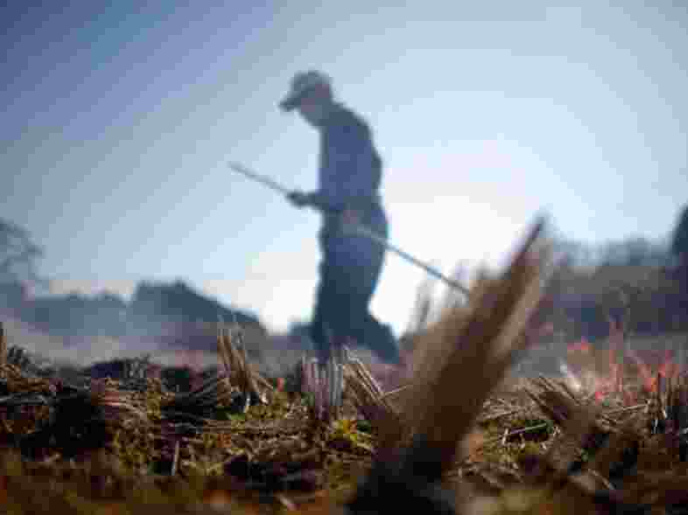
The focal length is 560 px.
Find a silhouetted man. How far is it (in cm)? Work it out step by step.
Location: (339, 216)
Edges: (322, 73), (357, 342)
Size in pixels = √((357 - 322)² + (342 - 73)²) = 271 px
Physical size ≈ 160.6 cm
Distance = focal length × physical size / size in pixels = 560 × 160.6 / 271 = 331.9 cm
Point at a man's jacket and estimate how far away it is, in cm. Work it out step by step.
Location: (347, 174)
Edges: (339, 231), (342, 106)
Size in pixels = √((342 - 339)² + (231 - 106)²) = 125 px
Physical size ≈ 74.2 cm
Distance = focal length × physical size / size in pixels = 560 × 74.2 / 125 = 332.4 cm
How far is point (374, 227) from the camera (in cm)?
332.7
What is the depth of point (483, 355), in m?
0.97
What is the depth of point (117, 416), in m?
1.17
